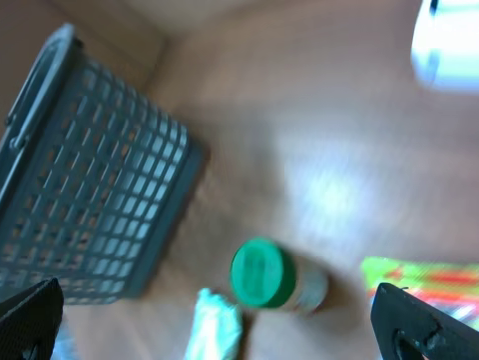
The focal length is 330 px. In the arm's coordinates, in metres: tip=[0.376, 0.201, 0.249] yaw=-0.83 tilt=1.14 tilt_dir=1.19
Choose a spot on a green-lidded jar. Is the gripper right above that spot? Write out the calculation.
Green-lidded jar: at (278, 281)
Going straight down, the gripper lands at: (438, 342)
Offset right in the picture ≈ -0.093 m
Offset up in the picture ≈ 0.049 m
Picture right, in the arm's axes = (cos(yaw), sin(yaw)) = (cos(-0.83), sin(-0.83)) = (0.675, -0.738)
Picture up, in the arm's axes = (-sin(yaw), cos(yaw)) = (0.738, 0.675)
Move = offset right · picture right + offset up · picture up = -0.093 · (0.675, -0.738) + 0.049 · (0.738, 0.675) = (-0.027, 0.102) m
Goal = tip + move = (0.376, 0.201) + (-0.027, 0.102) = (0.349, 0.303) m
Length of the move = √((-0.027)² + 0.102²) = 0.106 m
Lined up (within 0.02 m)? 0.106 ≥ 0.02, so no
